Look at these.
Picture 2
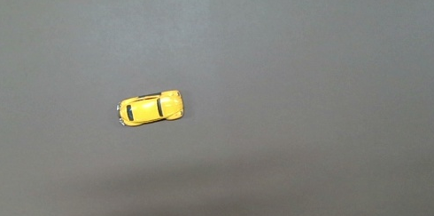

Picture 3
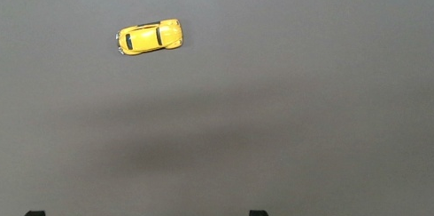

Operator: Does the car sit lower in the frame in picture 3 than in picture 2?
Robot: no
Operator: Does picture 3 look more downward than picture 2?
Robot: yes
